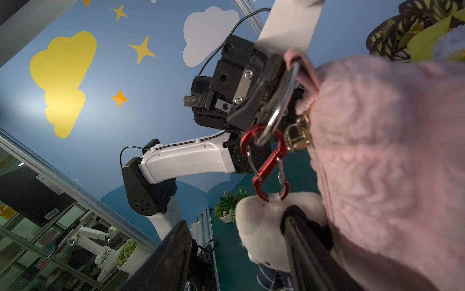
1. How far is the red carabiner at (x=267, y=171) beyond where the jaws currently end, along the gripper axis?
Looks like 3.5 cm.
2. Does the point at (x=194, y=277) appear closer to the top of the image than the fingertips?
No.
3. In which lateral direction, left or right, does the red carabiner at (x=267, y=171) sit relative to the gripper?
Looks like right.
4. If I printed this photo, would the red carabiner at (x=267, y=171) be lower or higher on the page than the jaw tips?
In the photo, the red carabiner at (x=267, y=171) appears higher than the jaw tips.
